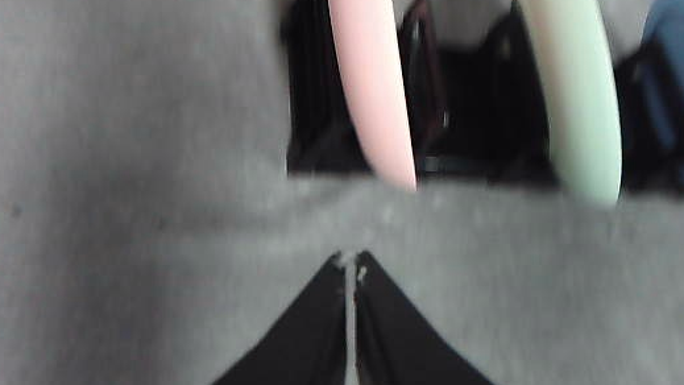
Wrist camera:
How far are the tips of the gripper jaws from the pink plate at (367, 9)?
16.9 centimetres
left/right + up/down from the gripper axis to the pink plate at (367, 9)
0.6 centimetres right, then 2.7 centimetres up
